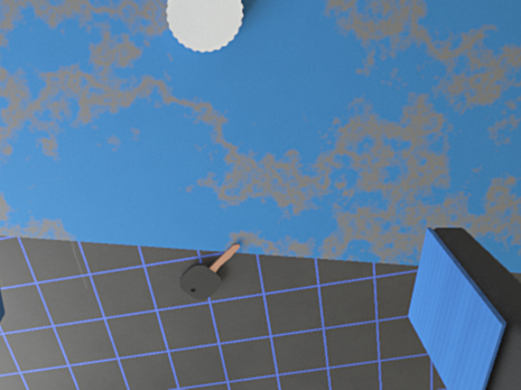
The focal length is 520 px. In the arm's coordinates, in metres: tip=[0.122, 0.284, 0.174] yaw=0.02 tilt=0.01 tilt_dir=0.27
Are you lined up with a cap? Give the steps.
Cap: pixel (204, 16)
Where the gripper would land: (203, 51)
Error right in the image ≈ 0.000 m
Error up in the image ≈ 0.022 m
Image right, in the arm's axes = (cos(yaw), sin(yaw)) = (cos(0.02), sin(0.02)) = (1.000, 0.020)
Image up, in the arm's axes = (-sin(yaw), cos(yaw)) = (-0.020, 1.000)
Move = error right × image right + error up × image up = 0.000 × (1.000, 0.020) + 0.022 × (-0.020, 1.000) = (0.000, 0.022) m
Goal = tip + move = (0.122, 0.284) + (0.000, 0.022) = (0.122, 0.306) m
Distance to move = √(0.000² + 0.022²) = 0.022 m
Lined up (within 0.02 m)? 0.022 ≥ 0.02, so no
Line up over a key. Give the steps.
Key: pixel (205, 276)
Where the gripper would land: (203, 51)
Error right in the image ≈ 0.003 m
Error up in the image ≈ -0.161 m
Image right, in the arm's axes = (cos(yaw), sin(yaw)) = (cos(0.02), sin(0.02)) = (1.000, 0.020)
Image up, in the arm's axes = (-sin(yaw), cos(yaw)) = (-0.020, 1.000)
Move = error right × image right + error up × image up = 0.003 × (1.000, 0.020) + (-0.161) × (-0.020, 1.000) = (0.006, -0.161) m
Goal = tip + move = (0.122, 0.284) + (0.006, -0.161) = (0.128, 0.123) m
Distance to move = √(0.006² + (-0.161)²) = 0.161 m
Lined up already (within 0.02 m)? 0.161 ≥ 0.02, so no
